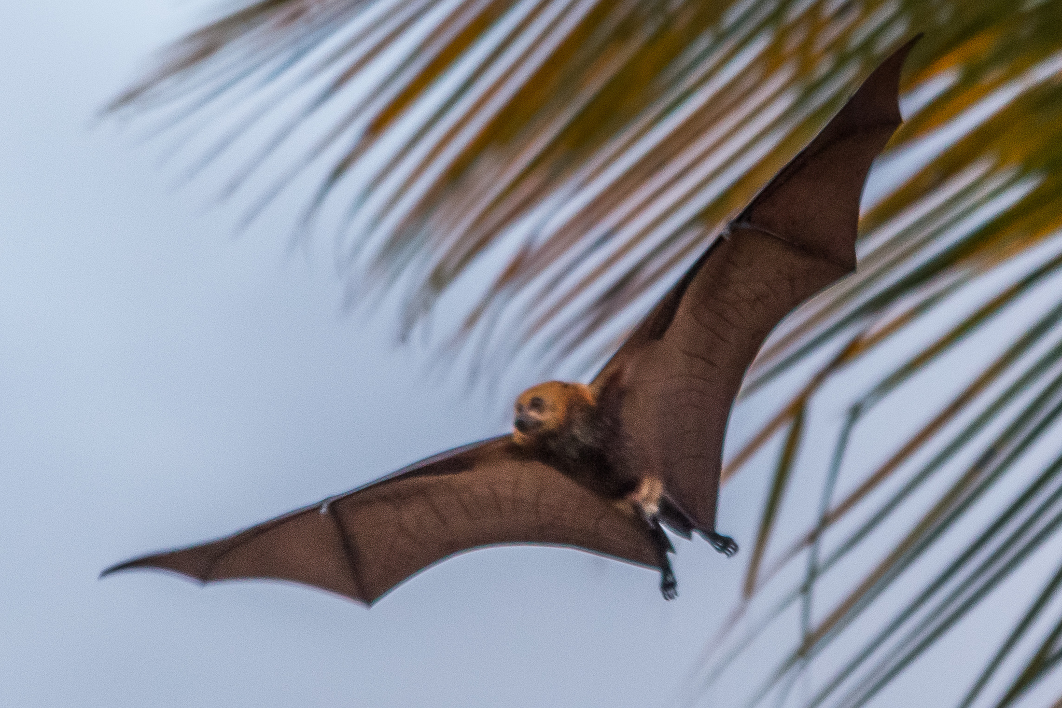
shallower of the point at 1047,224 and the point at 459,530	The point at 1047,224.
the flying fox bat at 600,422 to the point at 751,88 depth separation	49.2 centimetres.
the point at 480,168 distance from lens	93.0 centimetres.
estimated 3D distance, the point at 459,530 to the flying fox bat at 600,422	17.5 centimetres.
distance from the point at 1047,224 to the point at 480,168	34.0 centimetres.
